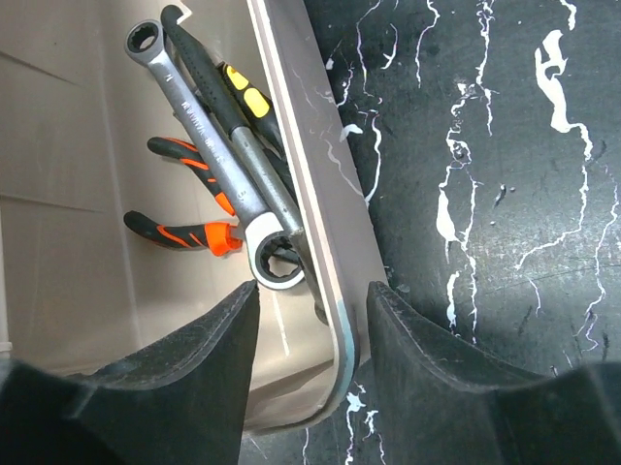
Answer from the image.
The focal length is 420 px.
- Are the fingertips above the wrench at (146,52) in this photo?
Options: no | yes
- no
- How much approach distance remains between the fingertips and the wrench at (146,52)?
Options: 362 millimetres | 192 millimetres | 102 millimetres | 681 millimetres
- 192 millimetres
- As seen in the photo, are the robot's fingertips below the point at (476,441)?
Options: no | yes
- no
